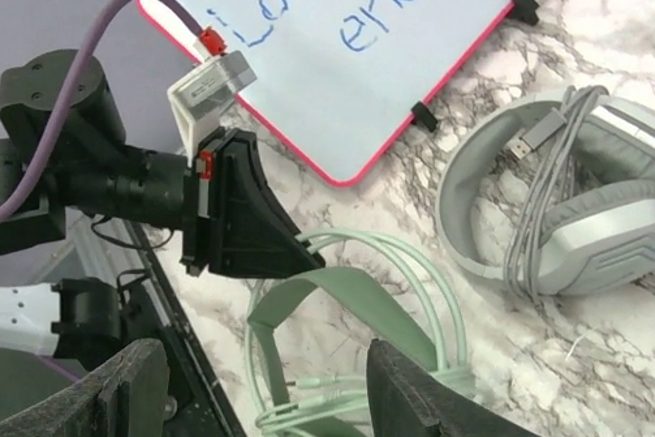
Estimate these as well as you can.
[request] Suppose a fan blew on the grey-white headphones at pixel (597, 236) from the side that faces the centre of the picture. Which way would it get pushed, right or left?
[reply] right
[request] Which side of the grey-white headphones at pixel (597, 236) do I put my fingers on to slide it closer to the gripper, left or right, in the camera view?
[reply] right
